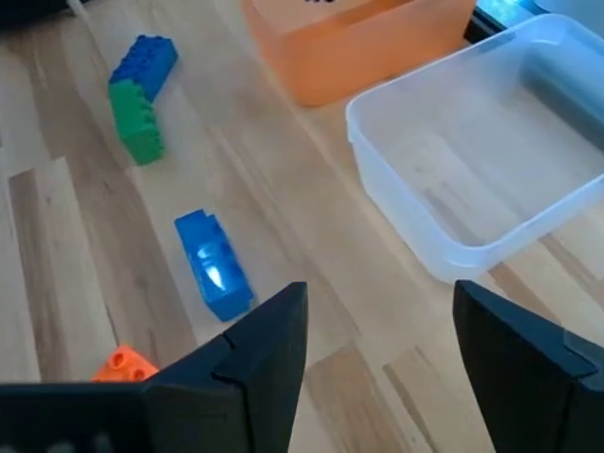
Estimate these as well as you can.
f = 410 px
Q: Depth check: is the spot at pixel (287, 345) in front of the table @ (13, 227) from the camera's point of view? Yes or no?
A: Yes.
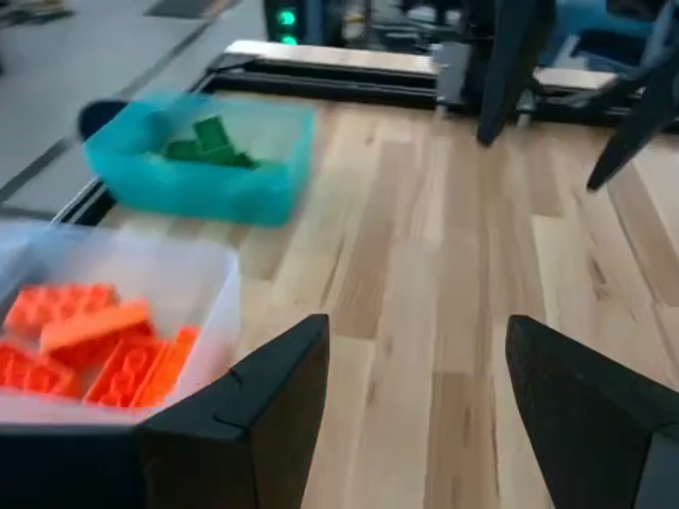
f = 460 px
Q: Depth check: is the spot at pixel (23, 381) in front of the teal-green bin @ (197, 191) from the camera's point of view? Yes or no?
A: Yes.
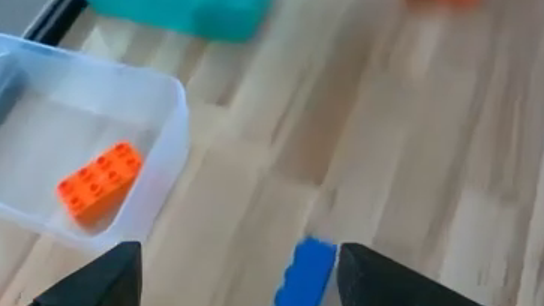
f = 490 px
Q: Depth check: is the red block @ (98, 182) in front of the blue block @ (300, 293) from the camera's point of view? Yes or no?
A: No.
